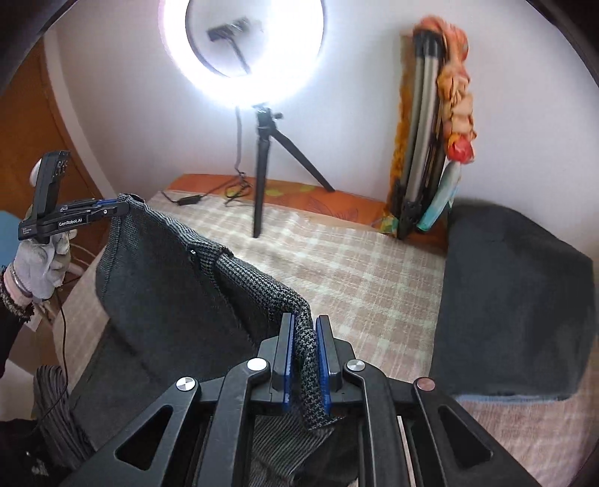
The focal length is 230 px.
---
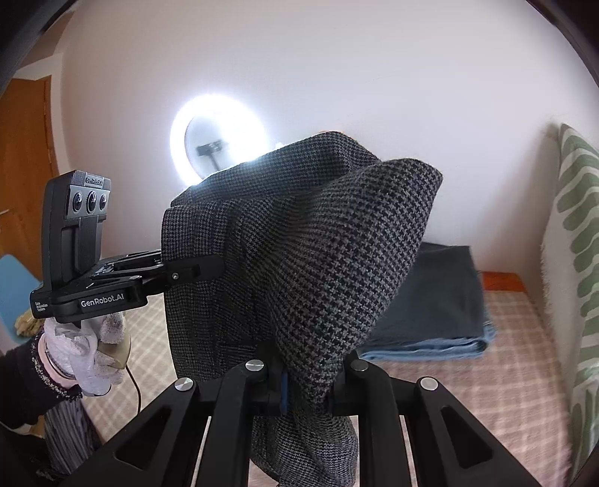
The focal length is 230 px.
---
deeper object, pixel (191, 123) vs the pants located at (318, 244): pixel (191, 123)
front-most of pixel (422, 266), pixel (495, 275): pixel (422, 266)
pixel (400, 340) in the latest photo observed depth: 29.3cm
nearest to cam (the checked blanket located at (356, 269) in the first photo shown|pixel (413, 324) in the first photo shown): pixel (413, 324) in the first photo shown
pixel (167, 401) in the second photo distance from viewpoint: 5.4cm
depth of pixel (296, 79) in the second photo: 37.8cm
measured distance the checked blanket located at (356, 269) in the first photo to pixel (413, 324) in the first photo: 10.6cm
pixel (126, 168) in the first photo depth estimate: 83.5cm
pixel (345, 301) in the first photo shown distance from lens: 27.9cm
